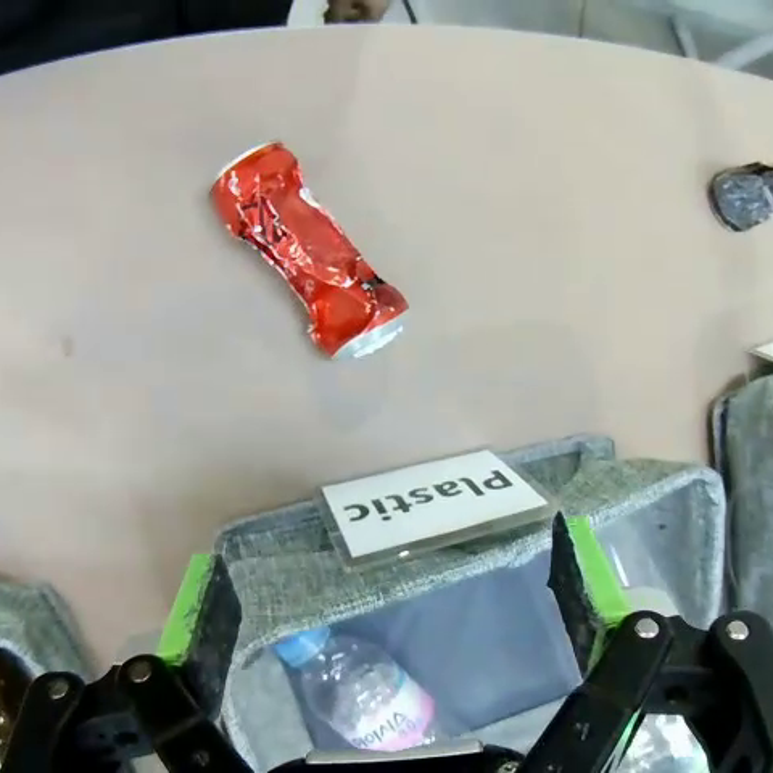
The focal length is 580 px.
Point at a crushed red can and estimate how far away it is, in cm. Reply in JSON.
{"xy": [266, 205], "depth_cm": 28.8}
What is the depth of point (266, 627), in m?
0.216
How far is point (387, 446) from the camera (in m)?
0.349
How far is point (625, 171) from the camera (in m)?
0.392
